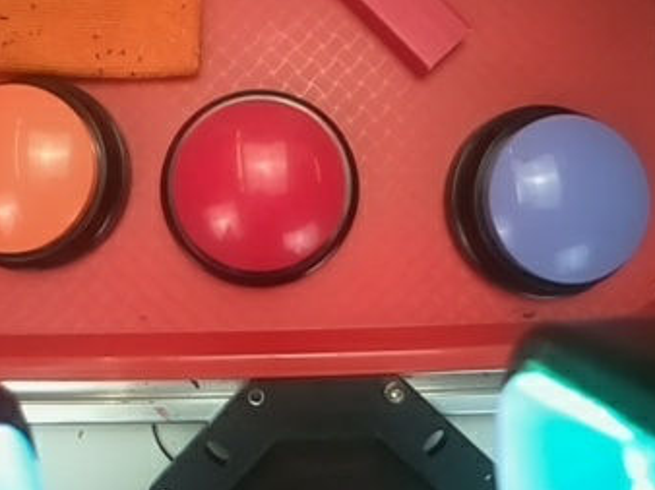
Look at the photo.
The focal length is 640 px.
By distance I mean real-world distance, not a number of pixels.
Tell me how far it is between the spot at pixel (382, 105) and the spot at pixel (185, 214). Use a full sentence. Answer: The 3D distance between the spot at pixel (382, 105) and the spot at pixel (185, 214) comes to 0.106 m.
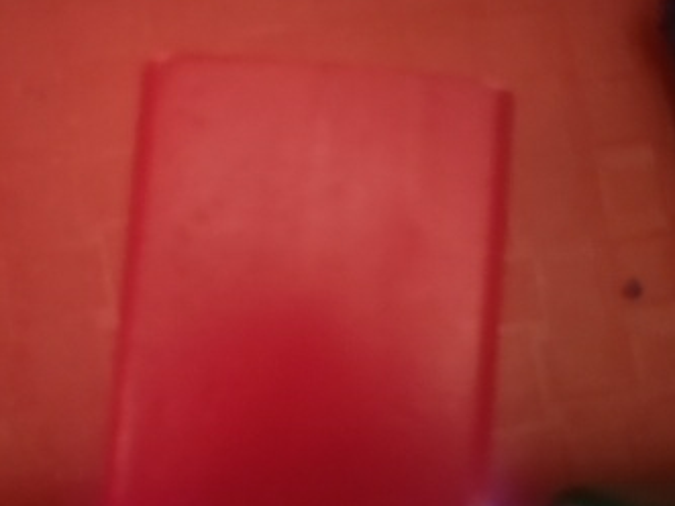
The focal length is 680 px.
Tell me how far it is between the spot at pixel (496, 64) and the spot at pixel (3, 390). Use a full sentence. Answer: The 3D distance between the spot at pixel (496, 64) and the spot at pixel (3, 390) comes to 0.058 m.
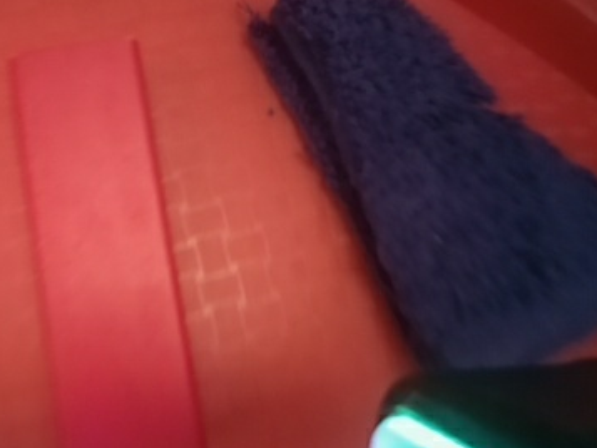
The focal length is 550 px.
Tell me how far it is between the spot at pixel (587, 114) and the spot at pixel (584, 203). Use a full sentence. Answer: The 3D distance between the spot at pixel (587, 114) and the spot at pixel (584, 203) comes to 0.036 m.
